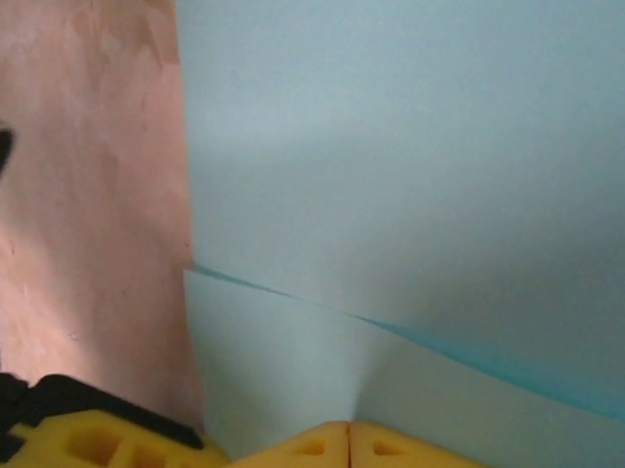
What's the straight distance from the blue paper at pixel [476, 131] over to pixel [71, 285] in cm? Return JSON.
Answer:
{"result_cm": 15.4}
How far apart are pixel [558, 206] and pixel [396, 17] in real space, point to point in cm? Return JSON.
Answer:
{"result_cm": 3.5}
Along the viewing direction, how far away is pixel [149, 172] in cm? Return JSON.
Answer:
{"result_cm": 13.1}
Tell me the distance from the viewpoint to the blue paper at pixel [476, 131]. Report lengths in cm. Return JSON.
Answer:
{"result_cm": 6.9}
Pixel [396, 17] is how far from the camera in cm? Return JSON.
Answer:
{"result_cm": 7.5}
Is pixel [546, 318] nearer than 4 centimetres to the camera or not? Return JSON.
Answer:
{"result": false}
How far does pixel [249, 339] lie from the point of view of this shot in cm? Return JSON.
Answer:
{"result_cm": 11.0}
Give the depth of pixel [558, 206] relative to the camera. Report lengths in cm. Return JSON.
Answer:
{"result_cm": 6.3}
